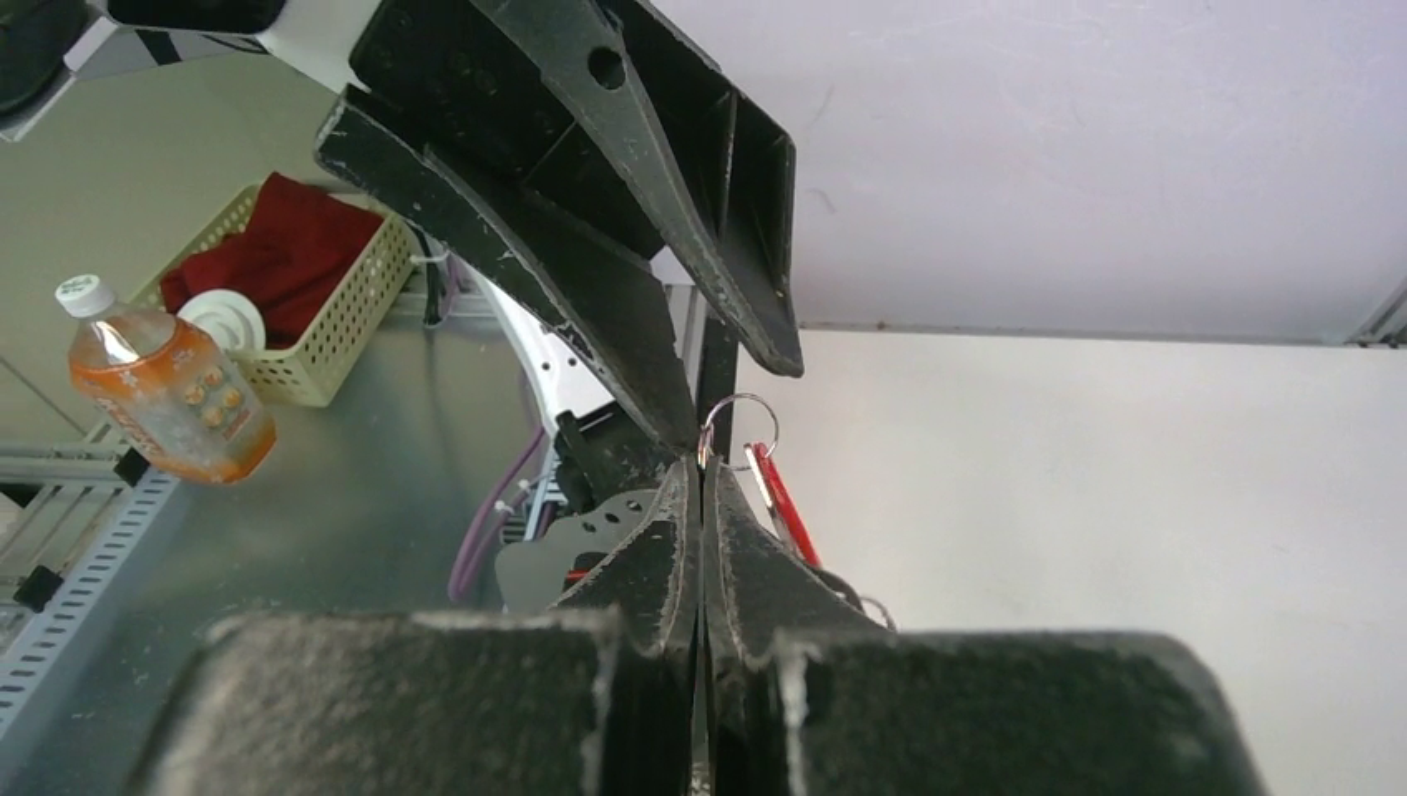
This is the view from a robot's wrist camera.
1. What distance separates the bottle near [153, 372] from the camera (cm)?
~54 cm
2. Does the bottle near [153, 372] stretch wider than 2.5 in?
yes
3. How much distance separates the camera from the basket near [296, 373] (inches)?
~26 in
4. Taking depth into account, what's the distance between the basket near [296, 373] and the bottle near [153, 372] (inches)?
~5 in
